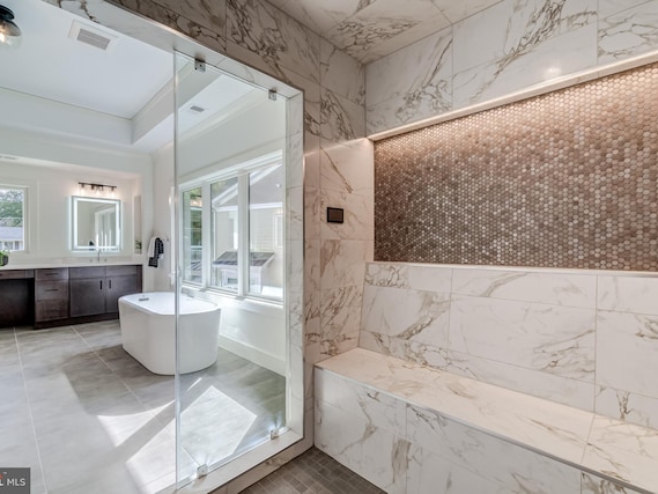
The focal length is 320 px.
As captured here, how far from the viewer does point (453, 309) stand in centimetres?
206

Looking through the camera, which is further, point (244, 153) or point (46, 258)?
point (46, 258)

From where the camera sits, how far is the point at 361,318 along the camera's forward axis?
2499mm

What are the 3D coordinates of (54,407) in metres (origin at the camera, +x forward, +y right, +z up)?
(2.47, -2.21, -1.29)

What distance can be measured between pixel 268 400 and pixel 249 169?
2.23m

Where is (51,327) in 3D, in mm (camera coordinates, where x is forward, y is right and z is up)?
(4744, -4294, -1250)

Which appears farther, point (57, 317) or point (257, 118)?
point (57, 317)

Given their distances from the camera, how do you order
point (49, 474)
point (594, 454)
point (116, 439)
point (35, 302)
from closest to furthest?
point (594, 454), point (49, 474), point (116, 439), point (35, 302)

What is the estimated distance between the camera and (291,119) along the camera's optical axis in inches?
84.0

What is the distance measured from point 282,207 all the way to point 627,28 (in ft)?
7.10

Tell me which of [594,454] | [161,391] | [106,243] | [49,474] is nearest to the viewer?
[594,454]

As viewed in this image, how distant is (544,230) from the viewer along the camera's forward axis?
6.07ft

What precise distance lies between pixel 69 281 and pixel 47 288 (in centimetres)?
28

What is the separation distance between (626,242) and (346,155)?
1679mm

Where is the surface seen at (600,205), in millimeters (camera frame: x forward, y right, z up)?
(1681, 1411, 217)

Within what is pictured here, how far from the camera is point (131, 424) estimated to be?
7.49 ft

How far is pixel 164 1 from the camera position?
4.58 feet

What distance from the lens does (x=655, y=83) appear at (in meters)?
1.56

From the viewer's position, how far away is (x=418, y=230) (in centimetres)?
237

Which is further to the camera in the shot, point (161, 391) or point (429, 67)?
point (161, 391)

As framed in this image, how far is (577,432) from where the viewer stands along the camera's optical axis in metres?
1.43

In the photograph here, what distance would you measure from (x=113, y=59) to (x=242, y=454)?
12.7ft

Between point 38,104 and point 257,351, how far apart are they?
14.8ft
